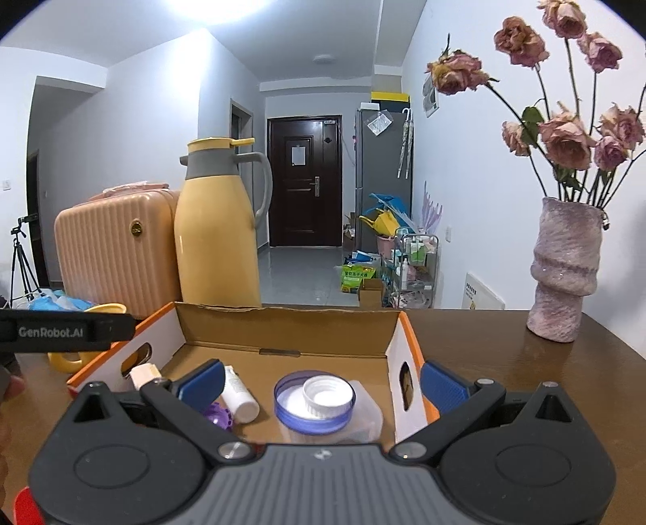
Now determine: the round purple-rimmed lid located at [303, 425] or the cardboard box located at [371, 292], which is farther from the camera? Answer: the cardboard box
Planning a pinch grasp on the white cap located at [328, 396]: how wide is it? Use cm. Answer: 4.0 cm
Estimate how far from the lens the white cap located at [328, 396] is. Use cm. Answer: 23.4 cm
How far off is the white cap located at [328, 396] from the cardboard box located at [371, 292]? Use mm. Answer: 1927 mm
